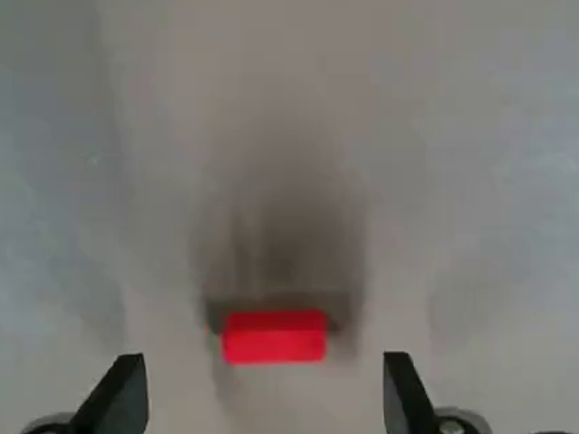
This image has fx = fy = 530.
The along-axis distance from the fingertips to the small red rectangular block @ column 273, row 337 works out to 6 mm.
